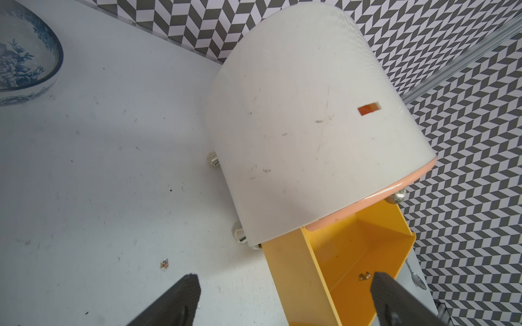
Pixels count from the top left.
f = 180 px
The fingertips would draw even with the yellow drawer located at (325, 248) after a forward move of 12.9 centimeters.
I need to move sideways to line up with the yellow drawer located at (325, 248), and the move is 7.8 centimeters right.
